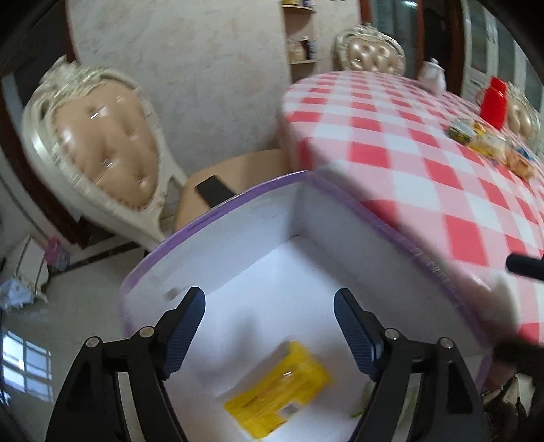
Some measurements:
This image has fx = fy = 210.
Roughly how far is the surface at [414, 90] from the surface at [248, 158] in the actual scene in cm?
Roughly 68.7 cm
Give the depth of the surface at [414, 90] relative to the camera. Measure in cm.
Roughly 48.8 cm
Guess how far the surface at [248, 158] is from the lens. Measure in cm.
Roughly 67.9 cm
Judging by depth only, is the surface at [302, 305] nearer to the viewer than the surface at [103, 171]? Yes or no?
Yes
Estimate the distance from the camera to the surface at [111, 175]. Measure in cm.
Roughly 33.4 cm
